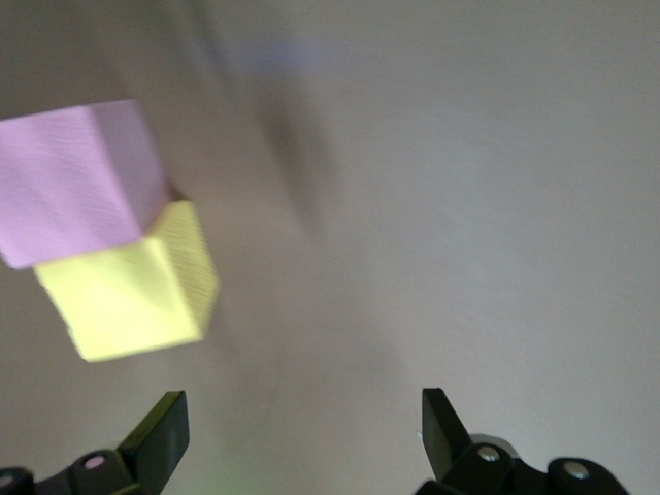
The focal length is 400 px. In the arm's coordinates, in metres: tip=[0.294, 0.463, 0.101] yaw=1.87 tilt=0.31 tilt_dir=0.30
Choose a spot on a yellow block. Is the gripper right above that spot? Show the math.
Yellow block: at (142, 296)
Spot straight below the gripper: (313, 275)
Error right in the image ≈ -0.084 m
Error up in the image ≈ 0.020 m (as if seen from straight overhead; perspective puts the point's pixel below the landing spot)
Image right, in the arm's axes = (cos(yaw), sin(yaw)) = (cos(1.87), sin(1.87)) = (-0.295, 0.956)
Image up, in the arm's axes = (-sin(yaw), cos(yaw)) = (-0.956, -0.295)
Move = error right × image right + error up × image up = -0.084 × (-0.295, 0.956) + 0.020 × (-0.956, -0.295) = (0.006, -0.086) m
New position = tip + move = (0.294, 0.463) + (0.006, -0.086) = (0.300, 0.377) m
Distance to move = √(0.006² + (-0.086)²) = 0.086 m
Lined up (within 0.02 m)? 0.086 ≥ 0.02, so no
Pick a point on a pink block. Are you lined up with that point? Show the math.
Pink block: at (84, 180)
Spot straight below the gripper: (313, 275)
Error right in the image ≈ -0.090 m
Error up in the image ≈ 0.082 m
Image right, in the arm's axes = (cos(yaw), sin(yaw)) = (cos(1.87), sin(1.87)) = (-0.295, 0.956)
Image up, in the arm's axes = (-sin(yaw), cos(yaw)) = (-0.956, -0.295)
Move = error right × image right + error up × image up = -0.090 × (-0.295, 0.956) + 0.082 × (-0.956, -0.295) = (-0.052, -0.110) m
New position = tip + move = (0.294, 0.463) + (-0.052, -0.110) = (0.242, 0.353) m
Distance to move = √((-0.052)² + (-0.110)²) = 0.122 m
Lined up (within 0.02 m)? 0.122 ≥ 0.02, so no
